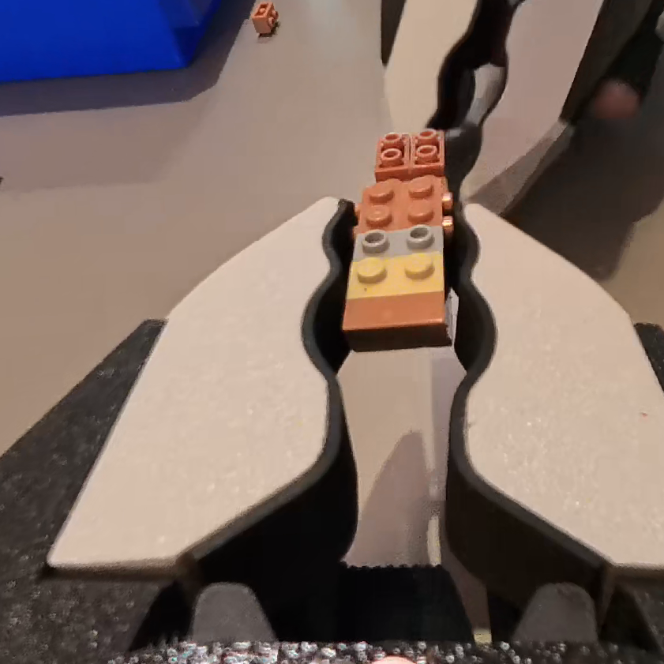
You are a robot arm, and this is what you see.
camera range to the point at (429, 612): 164 mm.
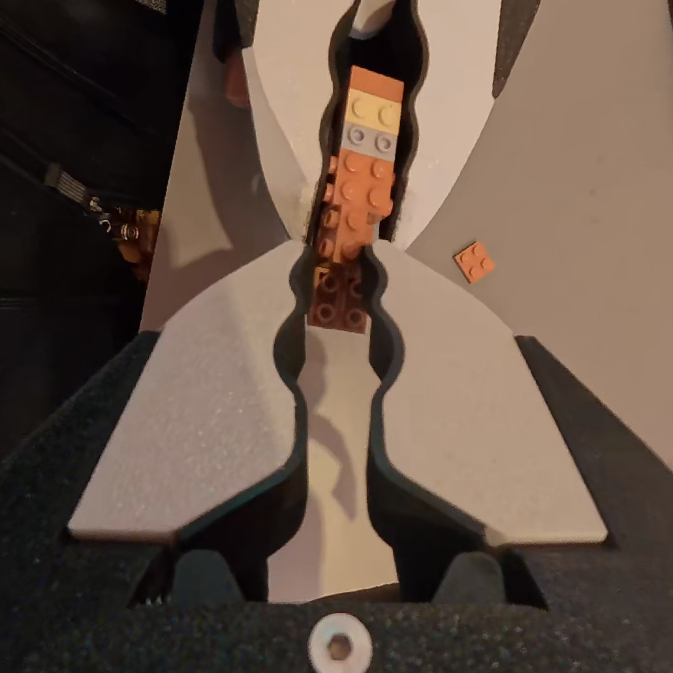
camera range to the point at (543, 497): 70 mm.
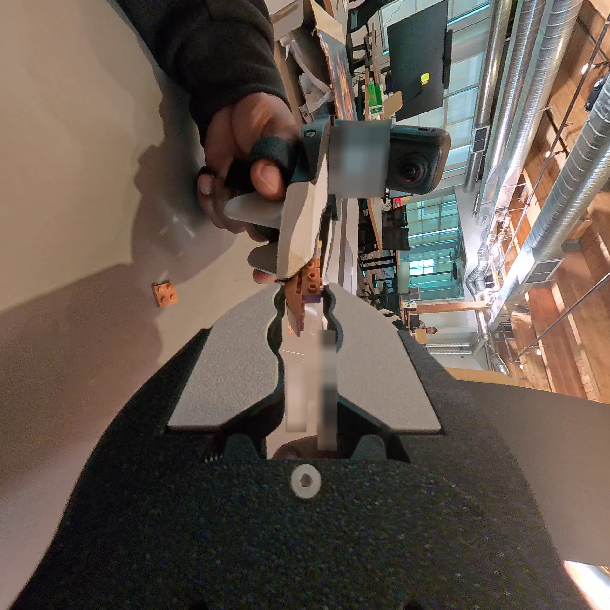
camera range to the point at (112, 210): 165 mm.
